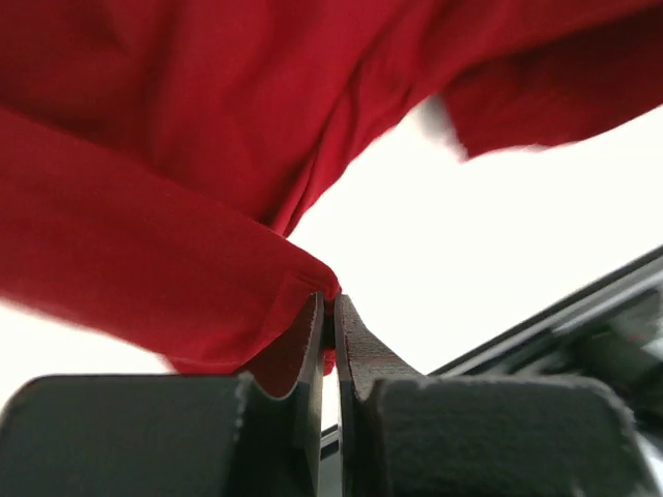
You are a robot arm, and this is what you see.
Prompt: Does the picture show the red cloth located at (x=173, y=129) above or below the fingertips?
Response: Above.

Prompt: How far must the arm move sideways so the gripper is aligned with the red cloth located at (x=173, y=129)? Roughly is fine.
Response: 8 cm to the left.

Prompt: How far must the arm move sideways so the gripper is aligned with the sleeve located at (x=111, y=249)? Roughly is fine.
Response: 10 cm to the left.

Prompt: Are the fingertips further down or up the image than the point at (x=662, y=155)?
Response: Down.

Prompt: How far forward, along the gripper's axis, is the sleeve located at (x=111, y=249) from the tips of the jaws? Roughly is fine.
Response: 4 cm.

